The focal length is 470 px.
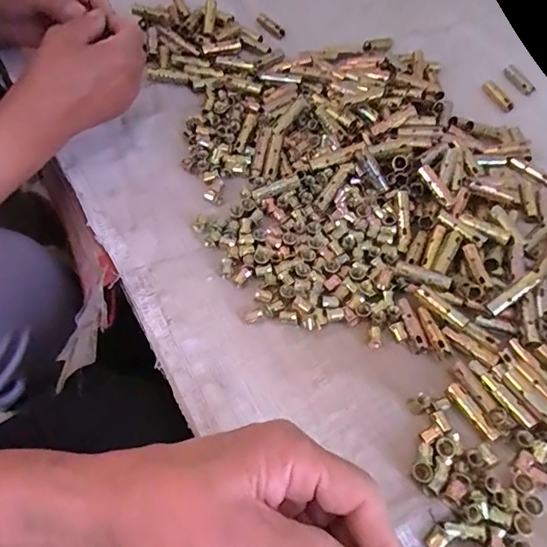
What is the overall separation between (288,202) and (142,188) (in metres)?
0.126

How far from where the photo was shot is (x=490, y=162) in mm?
436

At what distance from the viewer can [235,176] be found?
413 millimetres

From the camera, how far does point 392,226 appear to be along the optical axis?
38.8 cm

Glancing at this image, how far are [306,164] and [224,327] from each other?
0.167 m

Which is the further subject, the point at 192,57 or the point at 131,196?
the point at 192,57

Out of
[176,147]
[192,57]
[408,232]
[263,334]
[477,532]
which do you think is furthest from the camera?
[192,57]

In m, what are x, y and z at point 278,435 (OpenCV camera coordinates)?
(0.002, 0.070, 0.204)

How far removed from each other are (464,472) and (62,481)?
22.1 cm

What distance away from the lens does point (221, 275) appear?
0.356 meters

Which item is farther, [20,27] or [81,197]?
[20,27]

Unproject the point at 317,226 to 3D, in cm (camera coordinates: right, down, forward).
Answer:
(3.6, -3.9, 38.4)

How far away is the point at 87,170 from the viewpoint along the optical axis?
15.98 inches

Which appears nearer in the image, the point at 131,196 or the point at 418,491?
the point at 418,491

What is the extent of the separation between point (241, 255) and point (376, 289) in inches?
4.18

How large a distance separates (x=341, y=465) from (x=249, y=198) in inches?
9.59

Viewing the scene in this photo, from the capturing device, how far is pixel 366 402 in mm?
312

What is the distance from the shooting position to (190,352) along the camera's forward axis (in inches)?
12.45

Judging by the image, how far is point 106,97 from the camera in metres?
0.381

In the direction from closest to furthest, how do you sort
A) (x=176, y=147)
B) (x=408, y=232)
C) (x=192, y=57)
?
(x=408, y=232), (x=176, y=147), (x=192, y=57)

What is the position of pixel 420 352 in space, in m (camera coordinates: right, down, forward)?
(0.102, 0.054, 0.326)

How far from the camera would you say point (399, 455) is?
293 mm

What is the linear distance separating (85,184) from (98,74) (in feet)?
0.291
